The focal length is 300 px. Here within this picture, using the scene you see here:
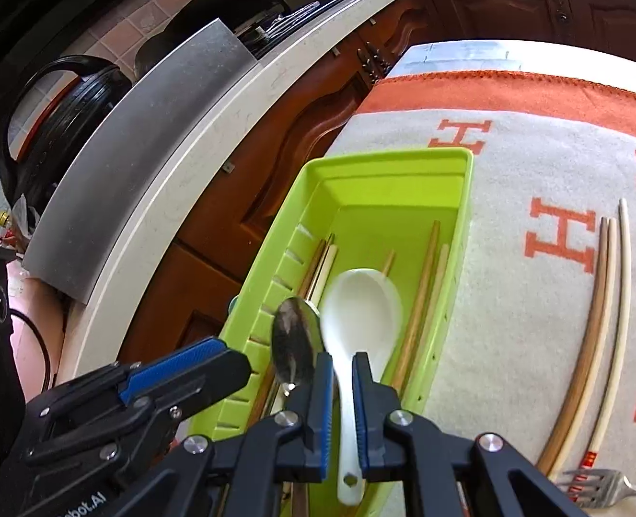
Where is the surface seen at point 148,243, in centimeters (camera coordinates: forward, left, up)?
(22.9, 15.0, 1.6)

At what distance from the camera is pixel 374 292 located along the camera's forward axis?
0.481ft

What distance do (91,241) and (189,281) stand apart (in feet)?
0.390

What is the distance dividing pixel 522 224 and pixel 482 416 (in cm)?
11.3

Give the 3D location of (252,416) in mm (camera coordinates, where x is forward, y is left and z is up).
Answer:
(170, 45, -103)

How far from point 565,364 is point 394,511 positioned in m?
0.115

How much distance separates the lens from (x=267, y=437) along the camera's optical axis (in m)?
0.067

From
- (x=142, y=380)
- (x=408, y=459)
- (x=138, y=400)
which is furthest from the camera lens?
(x=142, y=380)

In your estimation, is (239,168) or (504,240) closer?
(504,240)

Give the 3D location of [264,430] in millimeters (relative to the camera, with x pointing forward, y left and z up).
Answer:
(70, 16, -47)

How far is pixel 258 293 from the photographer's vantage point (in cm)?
18.0

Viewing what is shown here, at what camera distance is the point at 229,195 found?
30.2 cm

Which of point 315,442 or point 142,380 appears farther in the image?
point 142,380

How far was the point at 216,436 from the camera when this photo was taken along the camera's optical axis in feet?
0.509

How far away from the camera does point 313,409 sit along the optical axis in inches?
3.13

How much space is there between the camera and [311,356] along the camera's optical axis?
14.2cm

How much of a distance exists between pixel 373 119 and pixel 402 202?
0.134 meters

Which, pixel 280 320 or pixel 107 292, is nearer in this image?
pixel 280 320

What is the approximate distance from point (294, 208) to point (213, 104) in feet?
0.678

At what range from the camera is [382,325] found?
0.135 meters

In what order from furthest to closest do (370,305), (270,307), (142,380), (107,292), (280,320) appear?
(107,292) → (270,307) → (280,320) → (370,305) → (142,380)

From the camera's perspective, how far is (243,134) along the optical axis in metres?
0.273

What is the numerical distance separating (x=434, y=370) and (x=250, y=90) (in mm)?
296
